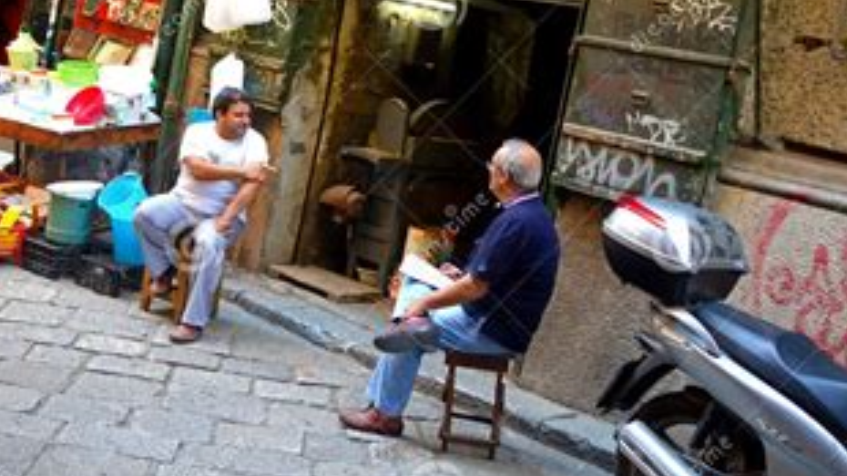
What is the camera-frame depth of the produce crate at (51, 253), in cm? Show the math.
Opposite edges: (22, 246), (76, 268)
Physical span across the view ≈ 37.3 cm
Apparent span = √((76 − 22)² + (268 − 246)²) = 58 px
Focal length ≈ 1100 px
Distance from the camera = focal length × physical span ÷ apparent span = 1100 × 37.3 ÷ 58 = 707.4 cm
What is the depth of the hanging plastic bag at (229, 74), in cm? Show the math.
Opposite edges: (234, 52), (213, 103)
Physical span across the view ≈ 38.2 cm
Apparent span = √((234 − 213)² + (103 − 52)²) = 55 px
Distance from the camera = focal length × physical span ÷ apparent span = 1100 × 38.2 ÷ 55 = 764.0 cm
